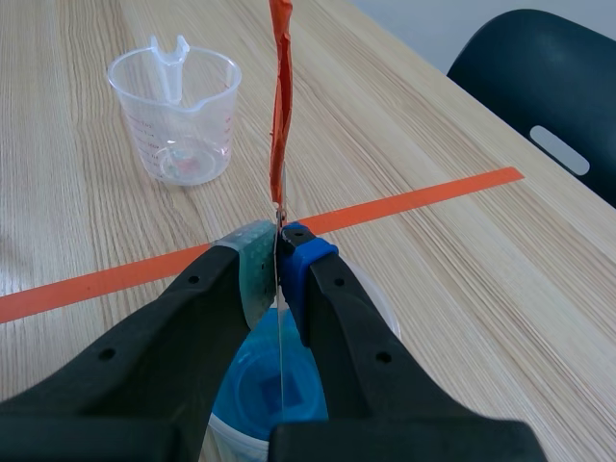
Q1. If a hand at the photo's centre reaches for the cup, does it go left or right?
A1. left

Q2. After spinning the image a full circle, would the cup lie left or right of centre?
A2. left

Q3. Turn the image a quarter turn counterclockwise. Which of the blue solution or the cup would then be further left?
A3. the cup

